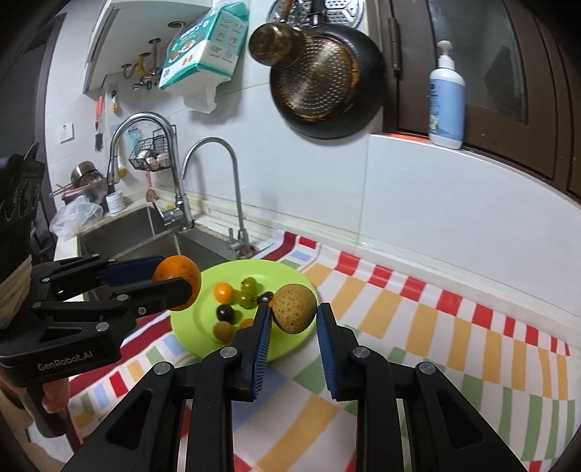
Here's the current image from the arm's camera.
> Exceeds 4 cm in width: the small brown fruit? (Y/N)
N.
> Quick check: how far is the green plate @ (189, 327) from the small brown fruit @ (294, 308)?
~23.2 cm.
